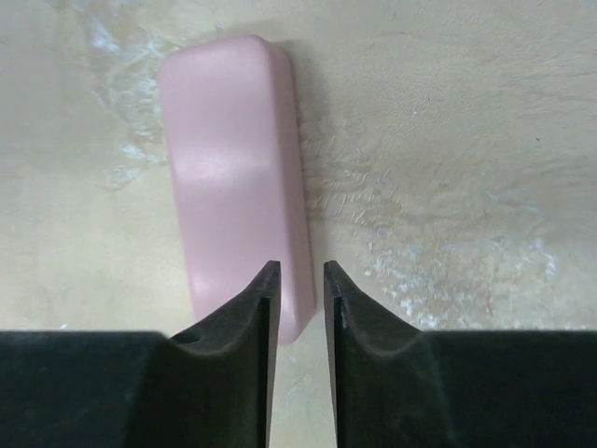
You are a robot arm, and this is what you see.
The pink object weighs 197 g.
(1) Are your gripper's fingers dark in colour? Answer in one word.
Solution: Yes
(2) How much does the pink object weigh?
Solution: The pink object weighs 197 g.
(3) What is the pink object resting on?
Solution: A beige, mottled surface
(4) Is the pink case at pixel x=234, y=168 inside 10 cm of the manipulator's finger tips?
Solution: yes
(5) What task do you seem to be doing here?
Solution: Picking up the pink object
